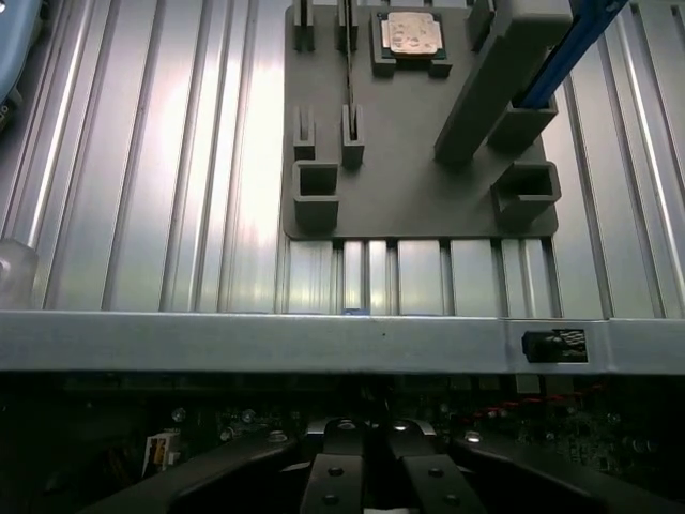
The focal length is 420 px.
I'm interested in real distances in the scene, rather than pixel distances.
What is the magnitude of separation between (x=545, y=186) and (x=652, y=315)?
0.127 metres

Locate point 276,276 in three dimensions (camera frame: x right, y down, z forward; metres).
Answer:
(-0.047, 0.010, 0.307)

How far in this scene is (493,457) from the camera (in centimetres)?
9.4

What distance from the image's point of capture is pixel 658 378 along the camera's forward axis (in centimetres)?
12.8

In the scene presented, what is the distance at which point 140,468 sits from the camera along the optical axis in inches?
8.77

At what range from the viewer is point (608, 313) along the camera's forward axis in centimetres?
30.7

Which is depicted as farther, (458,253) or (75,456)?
(458,253)

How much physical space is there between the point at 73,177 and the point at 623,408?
42.0 cm

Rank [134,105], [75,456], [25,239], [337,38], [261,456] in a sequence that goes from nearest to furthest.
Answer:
[261,456], [75,456], [25,239], [134,105], [337,38]

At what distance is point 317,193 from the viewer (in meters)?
0.305

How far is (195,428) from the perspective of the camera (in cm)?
25.2

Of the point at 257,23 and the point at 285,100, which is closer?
the point at 285,100

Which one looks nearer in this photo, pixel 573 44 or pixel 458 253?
pixel 573 44

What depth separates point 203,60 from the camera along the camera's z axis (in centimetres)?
36.1

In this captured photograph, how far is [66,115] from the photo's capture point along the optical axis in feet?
1.098

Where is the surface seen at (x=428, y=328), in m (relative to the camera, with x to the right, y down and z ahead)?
(0.026, 0.020, 0.125)

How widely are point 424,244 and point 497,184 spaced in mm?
71

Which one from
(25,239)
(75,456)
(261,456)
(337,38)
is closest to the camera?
(261,456)

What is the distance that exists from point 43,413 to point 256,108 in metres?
0.269

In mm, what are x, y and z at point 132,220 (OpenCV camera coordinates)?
(-156, -31, 312)

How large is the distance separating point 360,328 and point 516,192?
0.782ft

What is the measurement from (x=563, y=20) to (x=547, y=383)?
191 mm

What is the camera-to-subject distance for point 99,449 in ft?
0.642
